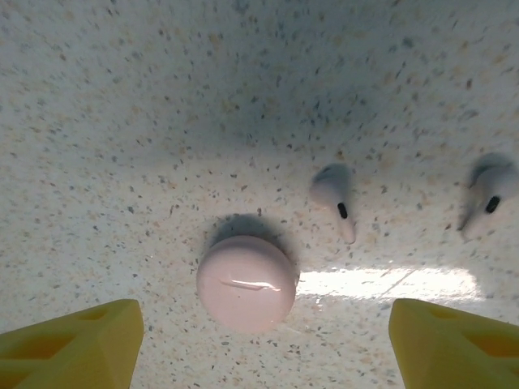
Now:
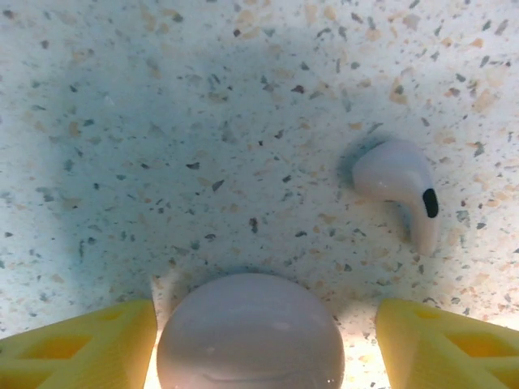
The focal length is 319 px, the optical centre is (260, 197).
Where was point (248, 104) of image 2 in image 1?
[264, 150]
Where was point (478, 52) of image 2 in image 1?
[382, 139]
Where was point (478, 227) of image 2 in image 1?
[385, 235]
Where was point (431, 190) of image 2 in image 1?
[342, 203]
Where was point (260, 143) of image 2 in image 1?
[268, 169]
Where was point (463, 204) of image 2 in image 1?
[375, 220]
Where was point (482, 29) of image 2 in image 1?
[384, 129]
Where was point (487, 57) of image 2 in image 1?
[387, 143]
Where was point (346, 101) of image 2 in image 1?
[313, 155]
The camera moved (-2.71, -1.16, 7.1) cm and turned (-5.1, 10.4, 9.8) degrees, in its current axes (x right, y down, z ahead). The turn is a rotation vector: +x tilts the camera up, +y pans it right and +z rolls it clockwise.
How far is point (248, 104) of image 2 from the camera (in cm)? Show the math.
Same point in image 1: (264, 150)
Lens distortion: small
Corrected for the turn = (264, 150) rotated by (5.1, -10.4, -9.8) degrees = (194, 125)
Shift in x = 194 - 248 = -54 px
Pixels from centre = 194 - 260 = -66 px
Depth = (focal length · move right - pixels from centre · move ahead) / shift = (319 · (-2.71) - (-66) · 7.1) / (-54) = (-864.49 - (-468.6)) / (-54) = -395.89 / (-54) = 7.3 cm
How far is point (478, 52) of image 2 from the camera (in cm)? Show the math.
Same point in image 1: (382, 139)
Lens distortion: small
Corrected for the turn = (382, 139) rotated by (5.1, -10.4, -9.8) degrees = (308, 98)
Shift in x = 308 - 478 = -170 px
Pixels from centre = 308 - 260 = 48 px
Depth = (focal length · move right - pixels from centre · move ahead) / shift = (319 · (-2.71) - 48 · 7.1) / (-170) = (-864.49 - 340.8) / (-170) = -1205.29 / (-170) = 7.1 cm
